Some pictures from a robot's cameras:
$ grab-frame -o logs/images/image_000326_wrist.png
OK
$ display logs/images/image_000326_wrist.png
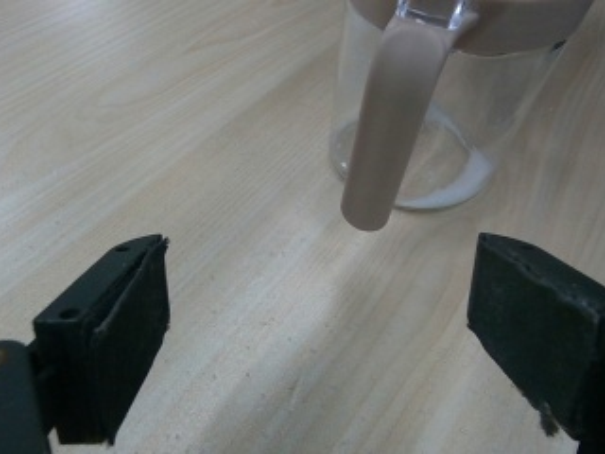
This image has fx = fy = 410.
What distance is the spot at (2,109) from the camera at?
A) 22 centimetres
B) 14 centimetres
A) 22 centimetres
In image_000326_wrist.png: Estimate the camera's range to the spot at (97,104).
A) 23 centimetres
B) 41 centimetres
A) 23 centimetres
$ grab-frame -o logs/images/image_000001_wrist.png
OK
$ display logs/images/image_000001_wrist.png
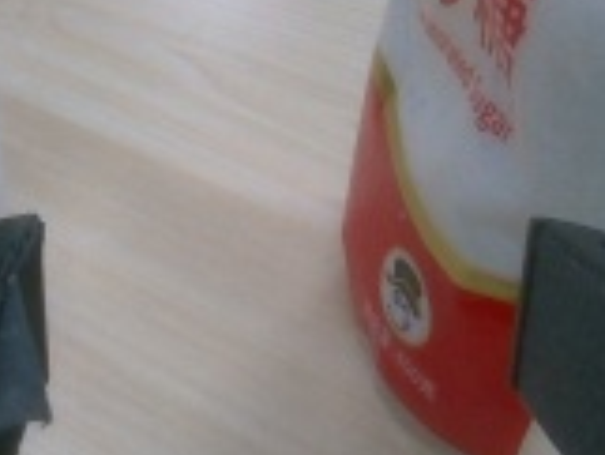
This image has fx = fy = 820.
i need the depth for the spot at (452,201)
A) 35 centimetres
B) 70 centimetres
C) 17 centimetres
C) 17 centimetres
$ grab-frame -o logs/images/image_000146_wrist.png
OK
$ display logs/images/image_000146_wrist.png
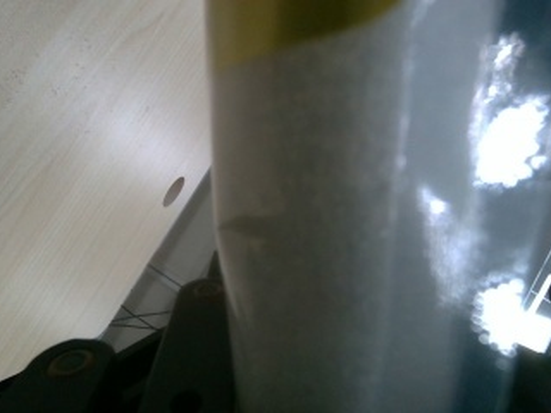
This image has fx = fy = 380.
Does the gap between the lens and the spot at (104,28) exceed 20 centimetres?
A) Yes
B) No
A) Yes
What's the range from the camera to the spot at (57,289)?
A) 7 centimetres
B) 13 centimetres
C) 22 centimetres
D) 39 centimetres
D) 39 centimetres
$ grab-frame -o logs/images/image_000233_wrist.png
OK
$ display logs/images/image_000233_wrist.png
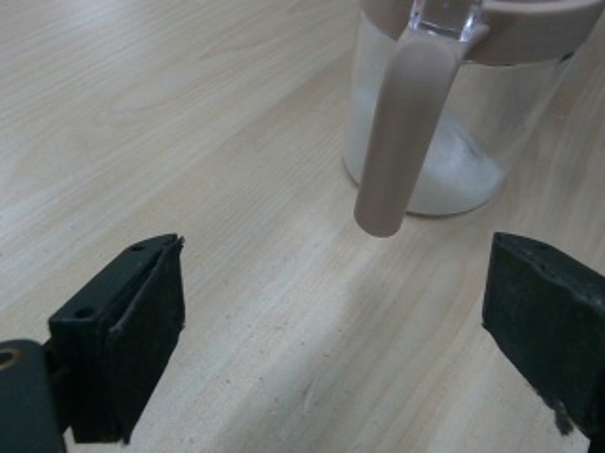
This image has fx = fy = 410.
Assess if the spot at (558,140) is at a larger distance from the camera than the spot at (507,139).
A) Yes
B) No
A) Yes
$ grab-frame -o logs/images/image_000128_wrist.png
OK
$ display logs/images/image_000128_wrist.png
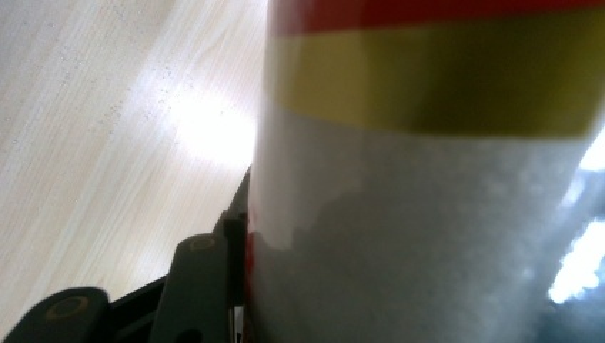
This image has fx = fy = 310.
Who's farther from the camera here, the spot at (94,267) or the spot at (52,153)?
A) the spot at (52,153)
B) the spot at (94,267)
B) the spot at (94,267)
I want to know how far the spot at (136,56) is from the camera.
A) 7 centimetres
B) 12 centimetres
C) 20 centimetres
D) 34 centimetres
C) 20 centimetres
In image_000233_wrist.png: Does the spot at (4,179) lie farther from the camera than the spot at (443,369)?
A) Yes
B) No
A) Yes
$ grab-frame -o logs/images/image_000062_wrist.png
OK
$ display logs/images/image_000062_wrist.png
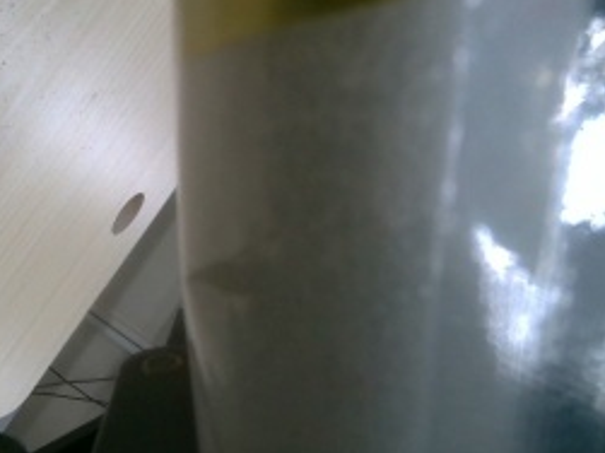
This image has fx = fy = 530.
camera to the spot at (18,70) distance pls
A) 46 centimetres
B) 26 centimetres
B) 26 centimetres
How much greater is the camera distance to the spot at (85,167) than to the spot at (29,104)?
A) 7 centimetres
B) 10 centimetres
B) 10 centimetres
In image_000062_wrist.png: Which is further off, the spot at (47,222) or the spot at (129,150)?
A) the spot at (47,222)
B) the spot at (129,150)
B) the spot at (129,150)
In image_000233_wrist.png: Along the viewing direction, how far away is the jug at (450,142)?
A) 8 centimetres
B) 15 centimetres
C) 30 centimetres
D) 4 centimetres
B) 15 centimetres
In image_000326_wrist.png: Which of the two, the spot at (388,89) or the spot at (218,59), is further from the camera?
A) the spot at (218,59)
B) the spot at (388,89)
A) the spot at (218,59)
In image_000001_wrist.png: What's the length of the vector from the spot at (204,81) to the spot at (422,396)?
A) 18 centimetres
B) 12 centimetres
A) 18 centimetres
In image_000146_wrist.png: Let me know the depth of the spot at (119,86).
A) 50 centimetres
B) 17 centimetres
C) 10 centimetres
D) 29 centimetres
D) 29 centimetres
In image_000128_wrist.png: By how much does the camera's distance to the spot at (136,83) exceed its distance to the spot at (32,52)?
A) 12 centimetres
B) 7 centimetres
B) 7 centimetres
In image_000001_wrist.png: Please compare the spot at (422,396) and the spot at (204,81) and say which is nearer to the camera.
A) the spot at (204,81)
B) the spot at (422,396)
B) the spot at (422,396)
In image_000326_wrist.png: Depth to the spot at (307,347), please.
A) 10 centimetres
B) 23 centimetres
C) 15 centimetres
C) 15 centimetres
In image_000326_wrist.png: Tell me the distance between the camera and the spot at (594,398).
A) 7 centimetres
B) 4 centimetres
A) 7 centimetres
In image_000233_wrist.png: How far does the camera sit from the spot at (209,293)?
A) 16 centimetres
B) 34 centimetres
A) 16 centimetres
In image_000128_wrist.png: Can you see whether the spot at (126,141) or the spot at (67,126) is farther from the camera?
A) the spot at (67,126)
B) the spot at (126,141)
B) the spot at (126,141)
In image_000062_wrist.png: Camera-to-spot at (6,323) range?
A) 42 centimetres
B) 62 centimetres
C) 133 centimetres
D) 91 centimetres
A) 42 centimetres
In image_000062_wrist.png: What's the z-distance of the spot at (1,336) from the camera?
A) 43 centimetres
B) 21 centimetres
A) 43 centimetres
